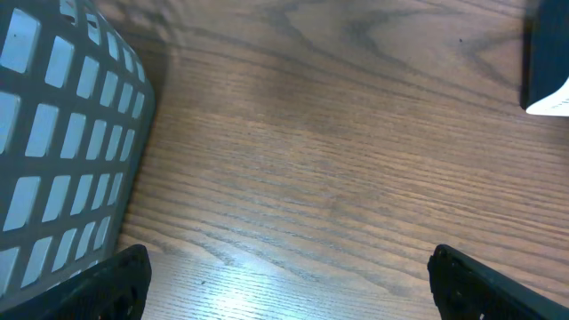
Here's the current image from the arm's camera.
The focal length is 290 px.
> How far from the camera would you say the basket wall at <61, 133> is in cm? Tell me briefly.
It's about 15.5 cm away.
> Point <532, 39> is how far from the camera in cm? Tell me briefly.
The camera is 28.3 cm from point <532, 39>.
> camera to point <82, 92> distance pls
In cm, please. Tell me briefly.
Point <82, 92> sits about 16.4 cm away.
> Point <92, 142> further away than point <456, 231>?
No.
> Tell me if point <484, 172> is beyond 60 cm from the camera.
No.
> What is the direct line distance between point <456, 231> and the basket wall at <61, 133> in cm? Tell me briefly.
Straight line: 32.0 cm.
